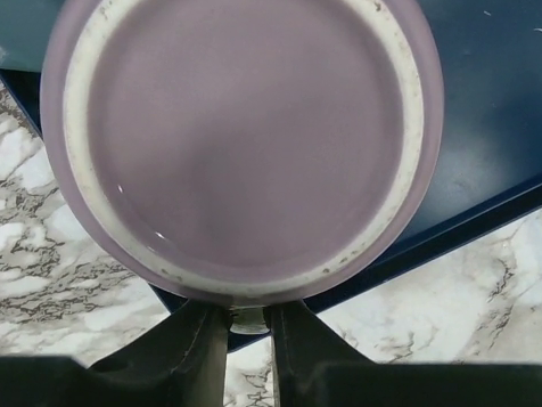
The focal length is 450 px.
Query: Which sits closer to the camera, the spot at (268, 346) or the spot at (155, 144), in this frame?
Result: the spot at (155, 144)
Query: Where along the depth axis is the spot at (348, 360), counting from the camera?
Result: around 76 mm
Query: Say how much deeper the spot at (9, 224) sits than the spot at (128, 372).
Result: around 116 mm
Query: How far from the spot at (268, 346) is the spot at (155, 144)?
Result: around 142 mm
